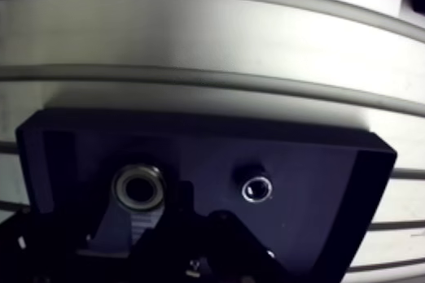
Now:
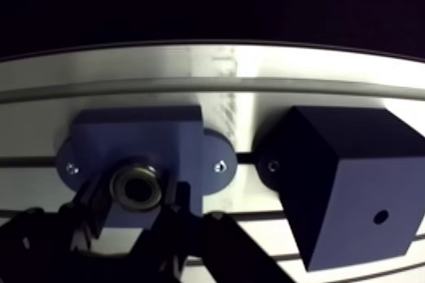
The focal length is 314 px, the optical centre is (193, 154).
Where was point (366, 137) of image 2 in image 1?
out of view
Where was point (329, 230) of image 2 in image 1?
out of view
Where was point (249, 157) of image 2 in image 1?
out of view
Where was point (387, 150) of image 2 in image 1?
out of view
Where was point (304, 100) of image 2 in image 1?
out of view
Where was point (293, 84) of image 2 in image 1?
out of view
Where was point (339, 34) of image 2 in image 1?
out of view
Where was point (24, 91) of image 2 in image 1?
out of view
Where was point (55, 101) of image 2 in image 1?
out of view
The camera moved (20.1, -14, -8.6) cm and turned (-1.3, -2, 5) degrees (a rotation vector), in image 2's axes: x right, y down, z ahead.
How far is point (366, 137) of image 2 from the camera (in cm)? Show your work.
Same point in image 1: out of view, so can't triangulate
Depth ≈ 14.5 cm
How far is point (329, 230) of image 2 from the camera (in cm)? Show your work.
Same point in image 1: out of view, so can't triangulate
Depth ≈ 14.5 cm
